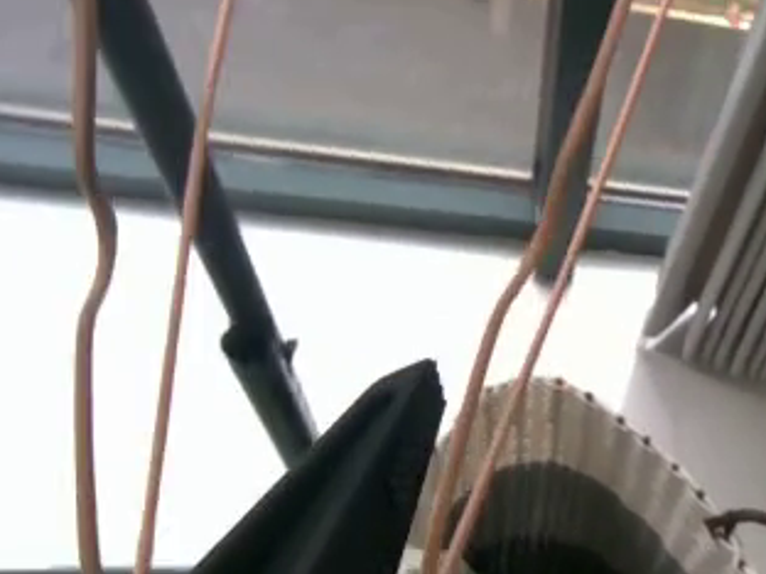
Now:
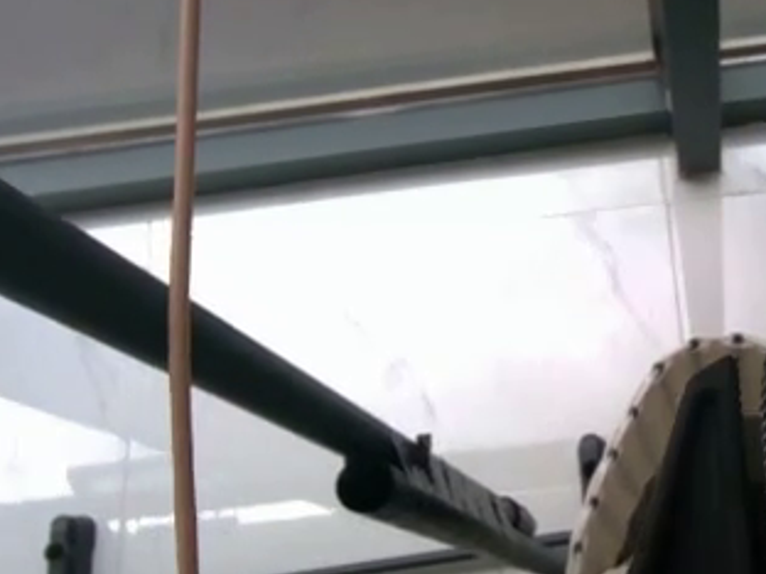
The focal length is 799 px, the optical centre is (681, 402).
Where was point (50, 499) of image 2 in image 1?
out of view
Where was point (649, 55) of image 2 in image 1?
[527, 175]
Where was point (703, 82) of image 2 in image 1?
[569, 204]
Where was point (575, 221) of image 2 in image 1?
[431, 295]
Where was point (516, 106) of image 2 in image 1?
[400, 186]
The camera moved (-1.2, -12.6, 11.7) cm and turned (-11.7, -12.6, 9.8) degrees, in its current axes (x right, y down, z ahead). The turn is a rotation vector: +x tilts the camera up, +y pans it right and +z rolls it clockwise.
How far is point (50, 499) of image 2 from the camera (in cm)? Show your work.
Same point in image 1: out of view, so can't triangulate
Estimated depth ≈ 111.4 cm
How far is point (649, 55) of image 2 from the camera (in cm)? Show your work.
Same point in image 1: (527, 175)
Lens distortion: small
Without the rotation = (527, 175) rotated by (11.7, 12.6, -9.8) degrees = (646, 10)
Disparity in y = 10 - 55 = -45 px
Pixels from centre = 10 - 402 = -392 px
Depth = (focal length * move down - pixels from centre * move ahead) / disparity = (799 * (-12.6) - (-392) * 11.7) / (-45) = (-10067.4 - (-4586.4)) / (-45) = -5481 / (-45) = 121.8 cm
